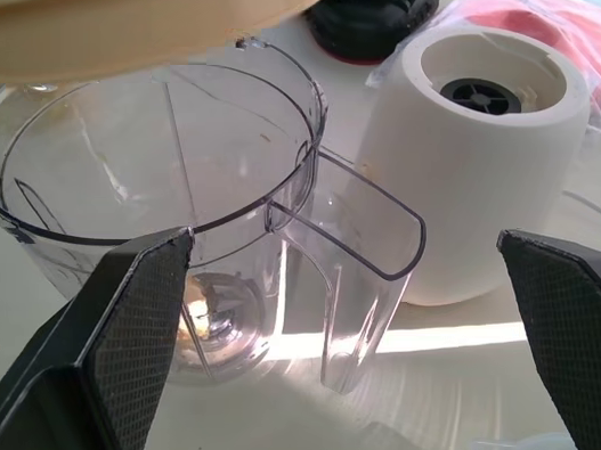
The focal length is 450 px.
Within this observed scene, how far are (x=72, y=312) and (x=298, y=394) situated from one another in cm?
23.8

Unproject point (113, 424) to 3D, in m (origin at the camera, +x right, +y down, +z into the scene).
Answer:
(-0.026, 0.028, 0.062)

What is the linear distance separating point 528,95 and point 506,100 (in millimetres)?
12

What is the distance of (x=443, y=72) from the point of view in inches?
10.64

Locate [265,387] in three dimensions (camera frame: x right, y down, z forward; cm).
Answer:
(-2.2, 10.1, 28.2)

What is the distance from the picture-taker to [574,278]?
76 mm

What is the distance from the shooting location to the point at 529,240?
0.301ft

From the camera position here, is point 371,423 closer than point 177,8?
No

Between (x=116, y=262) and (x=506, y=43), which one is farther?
(x=506, y=43)

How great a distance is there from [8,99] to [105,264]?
0.120 meters

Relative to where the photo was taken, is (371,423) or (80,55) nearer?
(80,55)

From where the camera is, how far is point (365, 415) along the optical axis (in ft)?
0.902

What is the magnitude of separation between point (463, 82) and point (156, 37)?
8.72 inches

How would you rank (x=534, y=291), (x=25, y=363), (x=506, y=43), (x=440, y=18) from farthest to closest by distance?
(x=440, y=18) → (x=506, y=43) → (x=534, y=291) → (x=25, y=363)

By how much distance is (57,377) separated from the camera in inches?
2.20

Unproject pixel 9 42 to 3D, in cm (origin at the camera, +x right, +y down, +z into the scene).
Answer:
(-6.3, -4.0, 9.5)

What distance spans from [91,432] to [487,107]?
0.255m

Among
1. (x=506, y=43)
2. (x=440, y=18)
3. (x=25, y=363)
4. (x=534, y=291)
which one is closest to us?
(x=25, y=363)

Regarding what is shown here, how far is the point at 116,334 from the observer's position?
0.064 m

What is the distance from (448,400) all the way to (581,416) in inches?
8.88

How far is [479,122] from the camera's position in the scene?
0.220 meters

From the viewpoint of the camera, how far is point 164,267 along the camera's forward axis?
8.5cm

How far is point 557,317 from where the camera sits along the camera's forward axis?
8.1 cm
